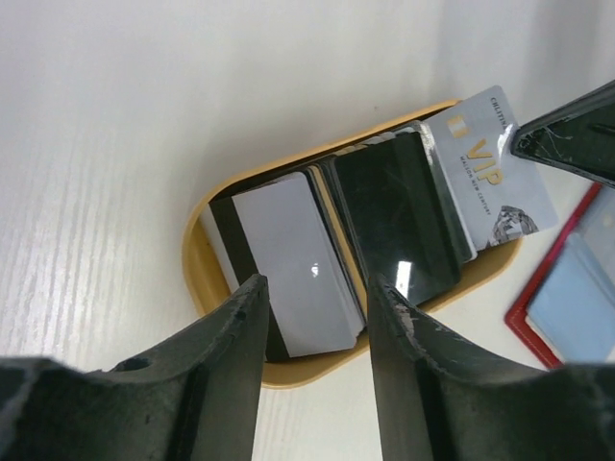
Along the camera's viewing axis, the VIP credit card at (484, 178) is 22.6 cm out.
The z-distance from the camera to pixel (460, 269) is 22.8 cm.
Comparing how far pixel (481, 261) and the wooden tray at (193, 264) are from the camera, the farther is pixel (481, 261).
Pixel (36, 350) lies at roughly 19.4 cm from the camera.
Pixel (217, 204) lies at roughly 19.2 cm from the camera.
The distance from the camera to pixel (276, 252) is 19.4 cm.
